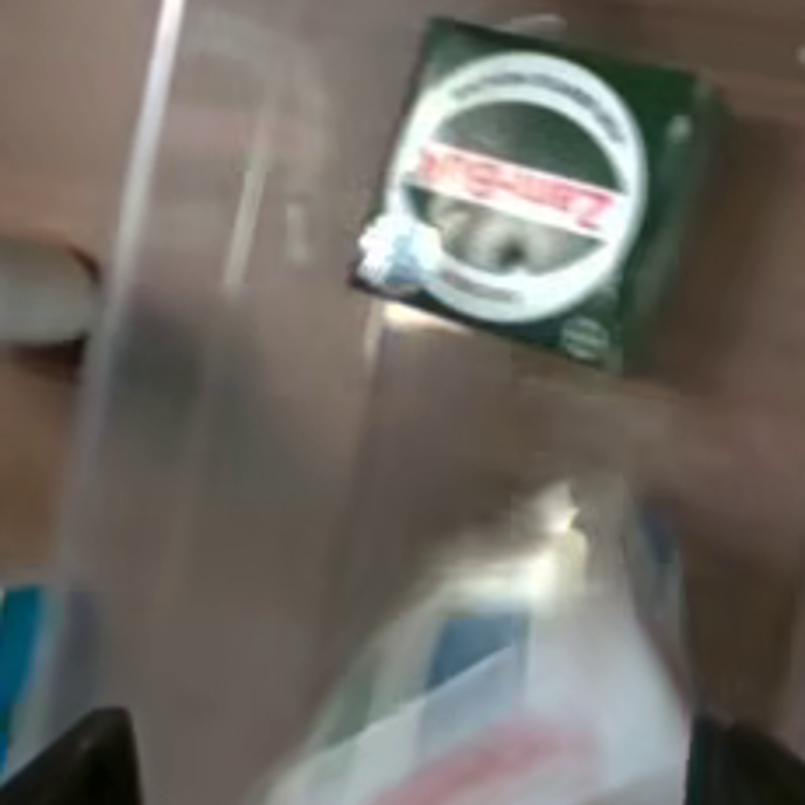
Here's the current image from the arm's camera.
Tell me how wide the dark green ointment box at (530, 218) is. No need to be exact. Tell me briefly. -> 7 centimetres wide.
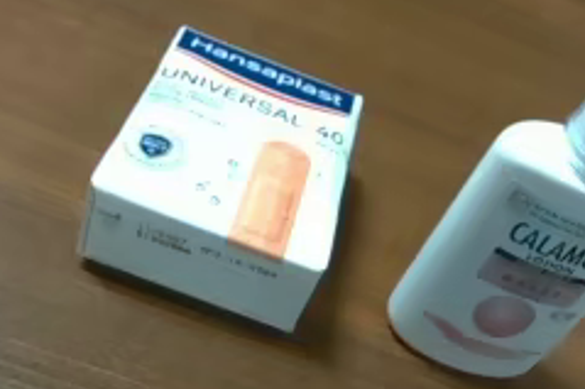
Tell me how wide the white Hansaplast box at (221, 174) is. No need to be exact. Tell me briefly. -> 8 centimetres wide.
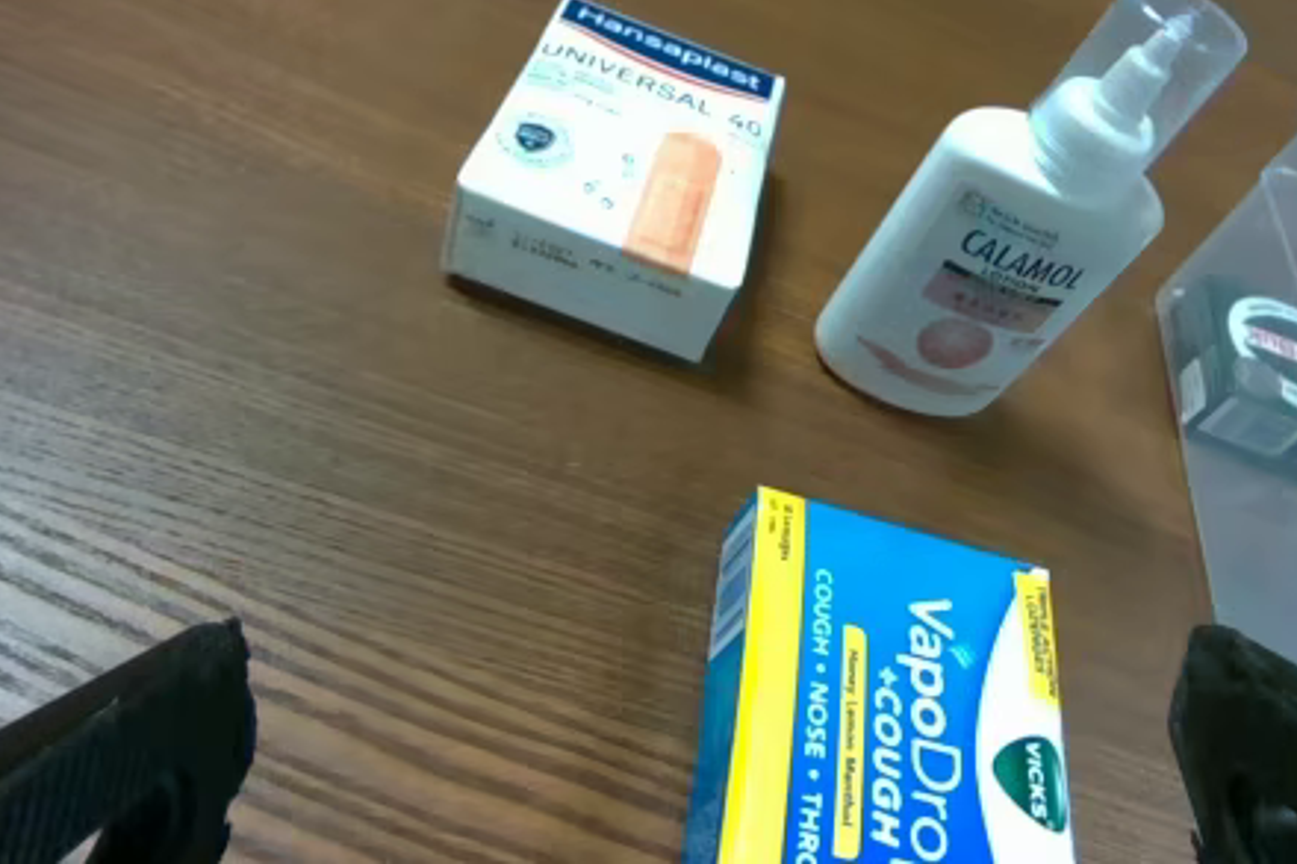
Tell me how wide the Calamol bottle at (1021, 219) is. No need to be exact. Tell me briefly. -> 6 centimetres wide.
